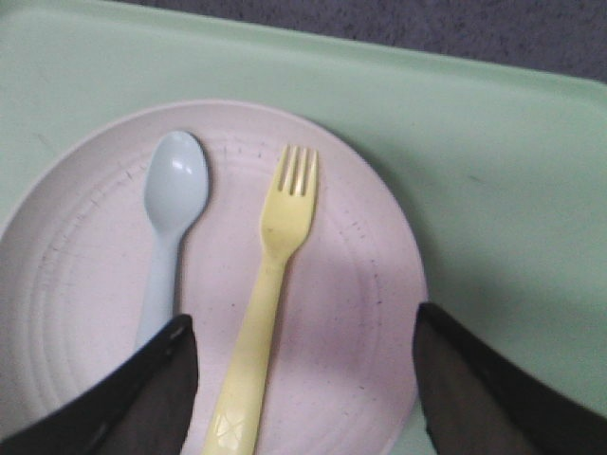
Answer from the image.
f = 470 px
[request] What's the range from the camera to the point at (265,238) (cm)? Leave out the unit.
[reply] 23.6
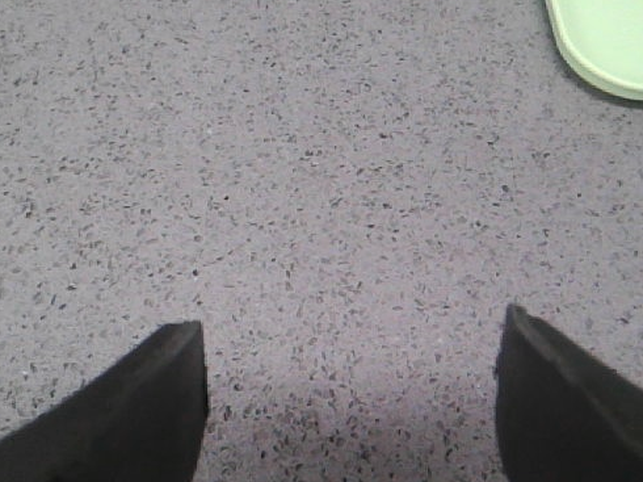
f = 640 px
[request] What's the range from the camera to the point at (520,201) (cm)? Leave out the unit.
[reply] 24.7
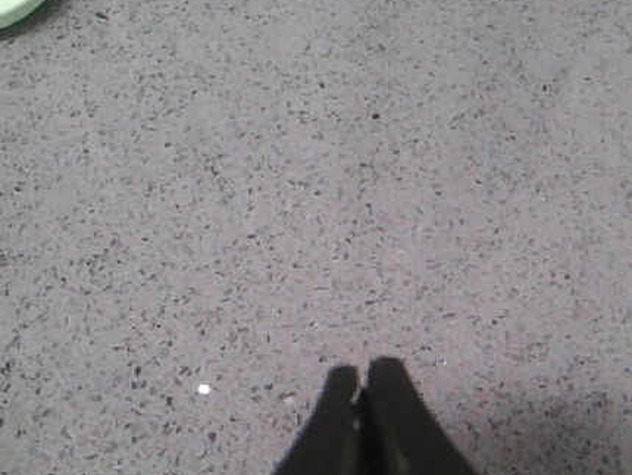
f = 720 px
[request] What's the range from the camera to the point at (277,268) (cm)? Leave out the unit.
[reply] 25.7
